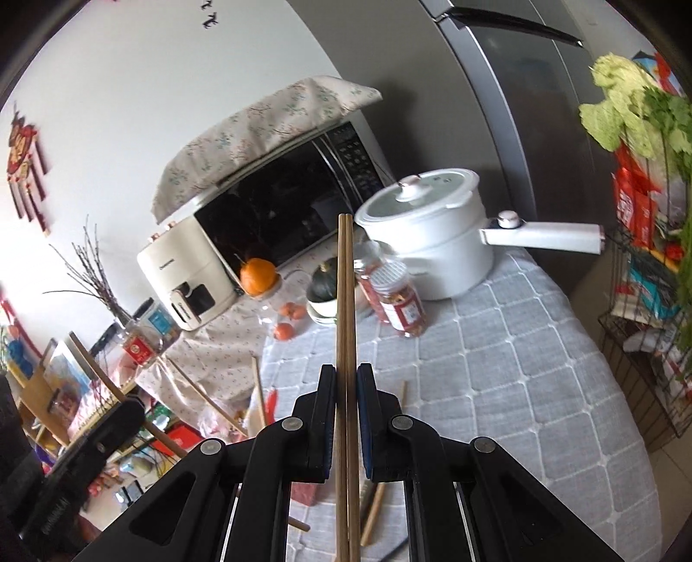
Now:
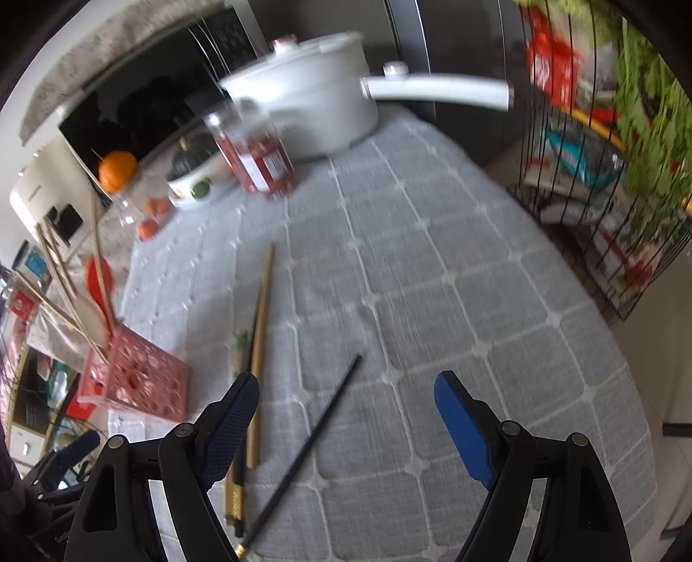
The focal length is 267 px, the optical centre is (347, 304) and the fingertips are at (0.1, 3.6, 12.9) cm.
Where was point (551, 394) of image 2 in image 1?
[586, 517]
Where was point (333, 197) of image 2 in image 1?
[456, 346]
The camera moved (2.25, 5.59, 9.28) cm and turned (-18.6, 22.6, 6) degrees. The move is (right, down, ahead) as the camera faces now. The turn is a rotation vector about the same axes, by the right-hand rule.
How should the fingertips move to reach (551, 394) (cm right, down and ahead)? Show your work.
Same point in image 1: (586, 517)
Lens distortion: too large to triangulate
Depth ≈ 14.7 cm
Right of the camera ≈ 15.1 cm
Down from the camera ≈ 6.7 cm
From the fingertips = (right, down, depth) - fingertips = (15.1, 6.7, 14.7) - (0.1, 3.6, 12.9) = (15.0, 3.1, 1.8) cm
Between the fingers? no
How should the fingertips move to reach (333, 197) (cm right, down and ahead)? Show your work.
Same point in image 1: (456, 346)
Lens distortion: too large to triangulate
Depth ≈ 31.4 cm
Right of the camera ≈ -1.8 cm
Down from the camera ≈ -13.4 cm
From the fingertips = (right, down, depth) - fingertips = (-1.8, -13.4, 31.4) - (0.1, 3.6, 12.9) = (-1.9, -17.0, 18.5) cm
Between the fingers? no
